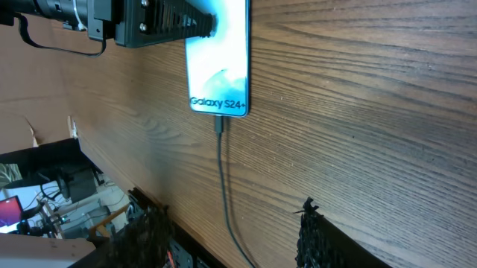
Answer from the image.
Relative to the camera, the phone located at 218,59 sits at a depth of eleven inches.
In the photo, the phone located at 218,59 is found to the left of the gripper.
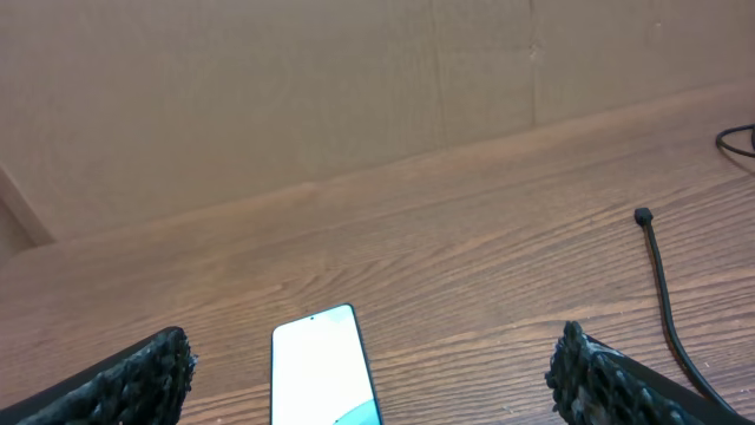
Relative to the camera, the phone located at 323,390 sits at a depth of eleven inches.
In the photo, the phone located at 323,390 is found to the left of the gripper.
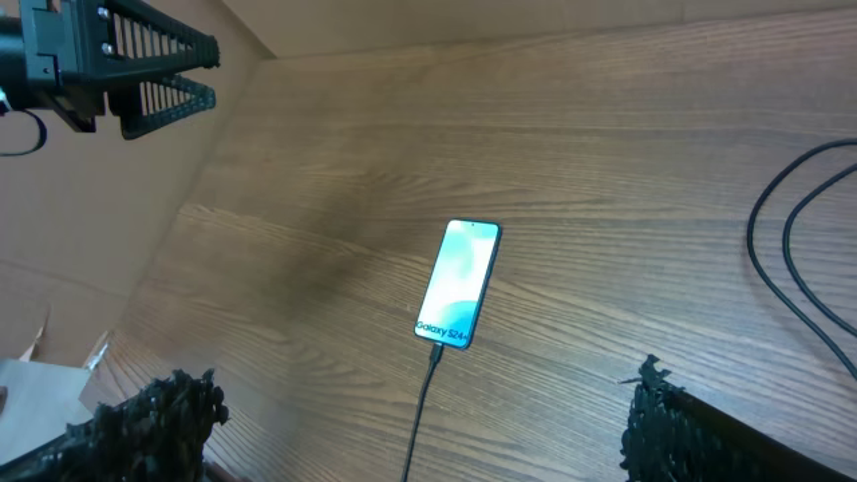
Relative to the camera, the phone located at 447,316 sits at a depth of twenty-one inches.
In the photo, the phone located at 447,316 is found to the right of the gripper.
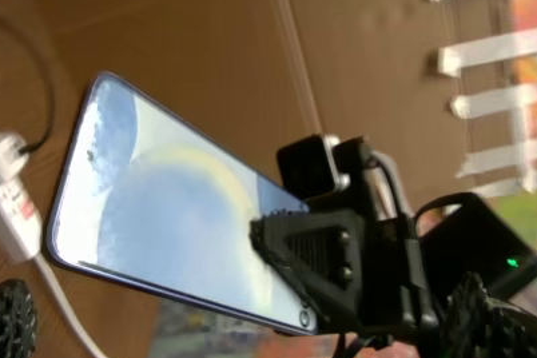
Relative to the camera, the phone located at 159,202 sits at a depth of six inches.
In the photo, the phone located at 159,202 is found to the left of the gripper.
